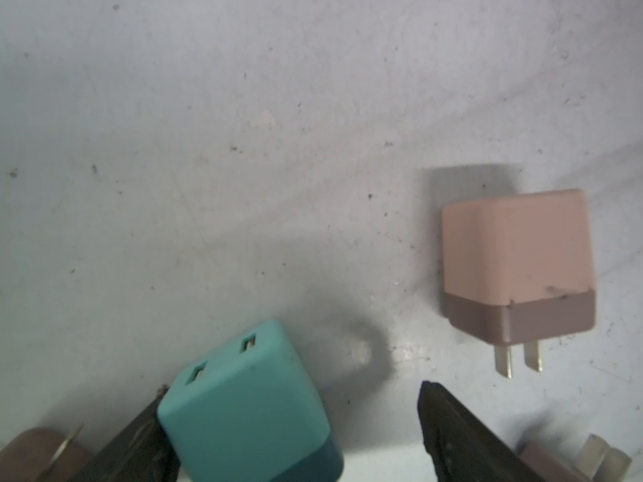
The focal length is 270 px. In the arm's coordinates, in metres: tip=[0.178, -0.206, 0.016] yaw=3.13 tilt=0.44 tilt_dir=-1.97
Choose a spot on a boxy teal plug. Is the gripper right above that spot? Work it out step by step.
Boxy teal plug: pixel (247, 412)
Where the gripper would land: (293, 394)
Offset right in the picture ≈ -0.016 m
Offset up in the picture ≈ 0.010 m, after correcting for the viewing angle (in raw pixels, the point is below the landing spot)
Picture right, in the arm's axes = (cos(yaw), sin(yaw)) = (cos(3.13), sin(3.13)) = (-1.000, 0.012)
Picture up, in the arm's axes = (-sin(yaw), cos(yaw)) = (-0.012, -1.000)
Move = offset right · picture right + offset up · picture up = -0.016 · (-1.000, 0.012) + 0.010 · (-0.012, -1.000) = (0.016, -0.010) m
Target = tip + move = (0.178, -0.206) + (0.016, -0.010) = (0.194, -0.216) m
Length of the move = √(0.016² + (-0.010)²) = 0.019 m
Lined up (within 0.02 m)? 0.019 < 0.02, so yes
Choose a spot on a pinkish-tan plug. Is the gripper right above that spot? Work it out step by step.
Pinkish-tan plug: pixel (515, 258)
Where the gripper would land: (293, 394)
Offset right in the picture ≈ 0.066 m
Offset up in the picture ≈ 0.046 m
Picture right, in the arm's axes = (cos(yaw), sin(yaw)) = (cos(3.13), sin(3.13)) = (-1.000, 0.012)
Picture up, in the arm's axes = (-sin(yaw), cos(yaw)) = (-0.012, -1.000)
Move = offset right · picture right + offset up · picture up = 0.066 · (-1.000, 0.012) + 0.046 · (-0.012, -1.000) = (-0.067, -0.045) m
Target = tip + move = (0.178, -0.206) + (-0.067, -0.045) = (0.111, -0.251) m
Length of the move = √((-0.067)² + (-0.045)²) = 0.081 m
Lined up (within 0.02 m)? 0.081 ≥ 0.02, so no
